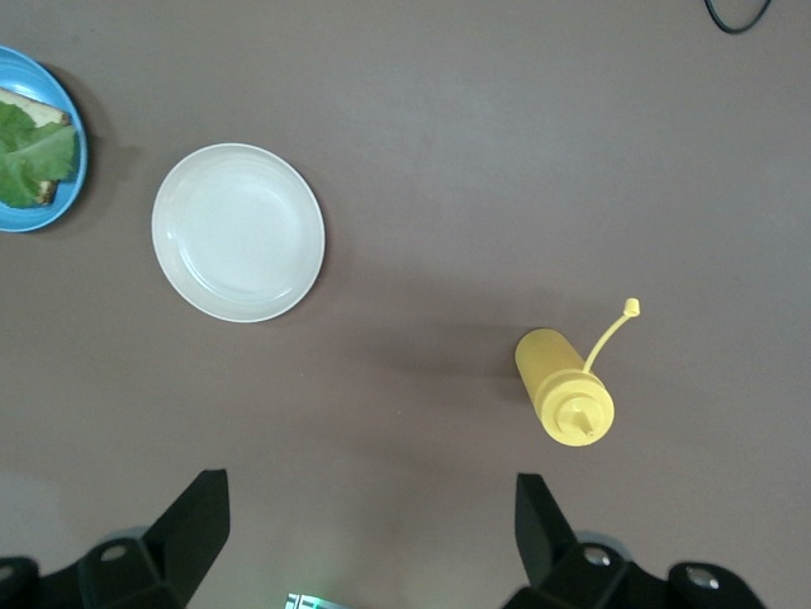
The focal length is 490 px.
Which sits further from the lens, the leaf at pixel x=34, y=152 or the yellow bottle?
leaf

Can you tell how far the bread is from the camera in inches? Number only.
21.4

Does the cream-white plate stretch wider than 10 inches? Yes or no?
no

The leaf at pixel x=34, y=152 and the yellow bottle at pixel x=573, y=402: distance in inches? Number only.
24.3

